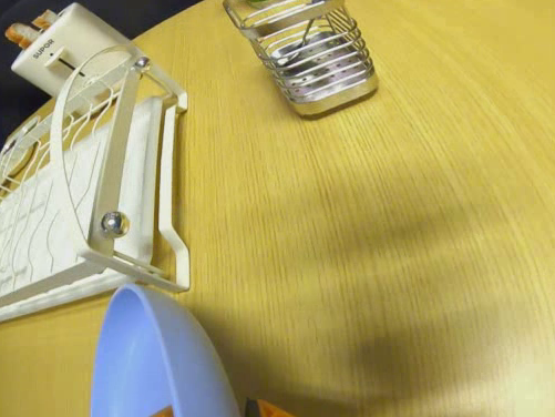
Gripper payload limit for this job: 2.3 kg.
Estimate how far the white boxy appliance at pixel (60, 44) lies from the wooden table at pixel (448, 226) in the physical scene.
About 47.4 centimetres.
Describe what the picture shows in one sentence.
A wooden table holds a white dish rack, a metal utensil basket, a light blue bowl and a white toaster with bread in it.
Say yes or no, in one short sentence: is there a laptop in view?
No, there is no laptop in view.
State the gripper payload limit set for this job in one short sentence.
The gripper payload limit is 2.3 kg.
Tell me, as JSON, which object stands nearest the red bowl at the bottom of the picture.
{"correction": "the bowl at the bottom is blue, not red", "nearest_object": "white dish rack"}
